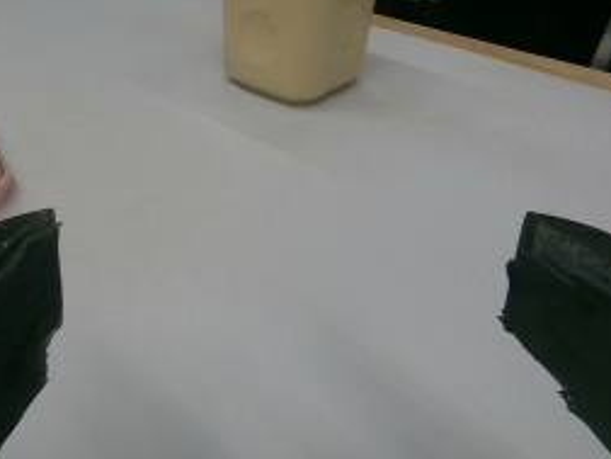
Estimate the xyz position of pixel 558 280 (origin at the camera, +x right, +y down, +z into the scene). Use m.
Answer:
(0.037, 0.007, 0.084)

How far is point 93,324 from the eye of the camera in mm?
194

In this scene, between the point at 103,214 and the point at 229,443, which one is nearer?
the point at 229,443

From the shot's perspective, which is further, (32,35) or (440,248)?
(32,35)

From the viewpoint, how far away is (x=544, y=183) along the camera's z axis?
30.2 centimetres

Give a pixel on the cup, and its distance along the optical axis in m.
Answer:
[299,1], 0.304 m

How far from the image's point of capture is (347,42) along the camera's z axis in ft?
1.133

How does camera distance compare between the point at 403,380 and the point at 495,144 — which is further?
the point at 495,144

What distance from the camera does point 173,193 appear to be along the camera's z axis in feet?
0.866

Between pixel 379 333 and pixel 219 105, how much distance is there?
0.203 metres

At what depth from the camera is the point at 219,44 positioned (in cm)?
43.3

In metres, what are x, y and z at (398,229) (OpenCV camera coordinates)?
(0.043, 0.000, 0.258)

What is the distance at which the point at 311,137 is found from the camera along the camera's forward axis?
1.054 ft

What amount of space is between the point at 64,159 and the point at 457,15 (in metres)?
1.951

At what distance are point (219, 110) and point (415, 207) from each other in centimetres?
14.4

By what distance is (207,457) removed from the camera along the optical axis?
0.526 ft

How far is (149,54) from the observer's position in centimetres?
40.7

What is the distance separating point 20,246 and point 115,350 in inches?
4.75
